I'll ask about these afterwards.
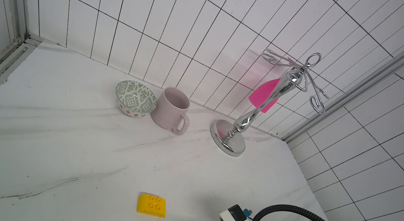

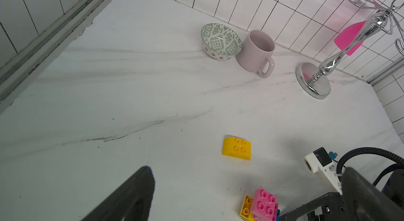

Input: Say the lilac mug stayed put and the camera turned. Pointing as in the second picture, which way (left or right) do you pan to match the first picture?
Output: Right
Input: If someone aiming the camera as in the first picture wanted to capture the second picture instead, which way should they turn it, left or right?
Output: Left
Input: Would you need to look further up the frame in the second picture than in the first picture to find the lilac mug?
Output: Yes
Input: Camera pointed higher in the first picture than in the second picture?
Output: Yes
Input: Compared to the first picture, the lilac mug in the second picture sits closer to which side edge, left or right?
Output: Right
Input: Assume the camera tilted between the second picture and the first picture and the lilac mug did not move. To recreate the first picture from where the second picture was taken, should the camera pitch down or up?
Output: Up
